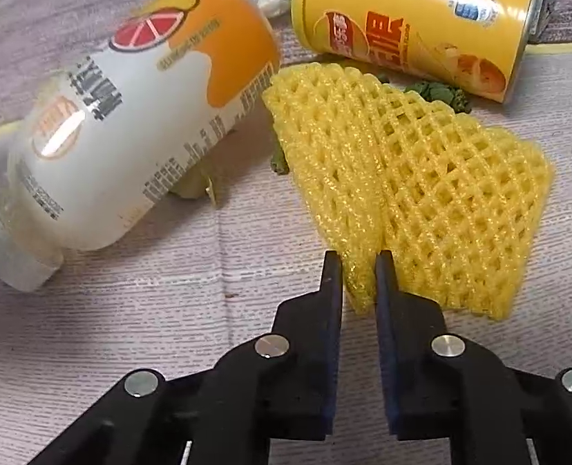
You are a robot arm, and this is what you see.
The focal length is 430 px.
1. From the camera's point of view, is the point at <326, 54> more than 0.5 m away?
nope
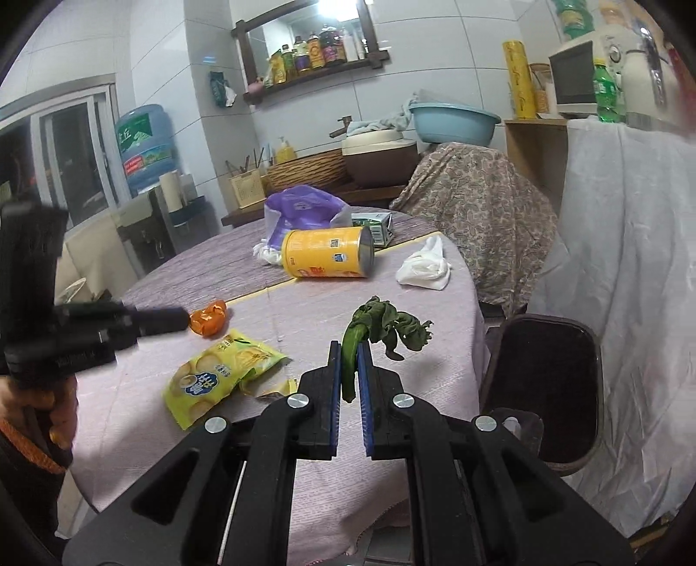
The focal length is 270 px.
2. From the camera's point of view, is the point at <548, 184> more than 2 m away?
nope
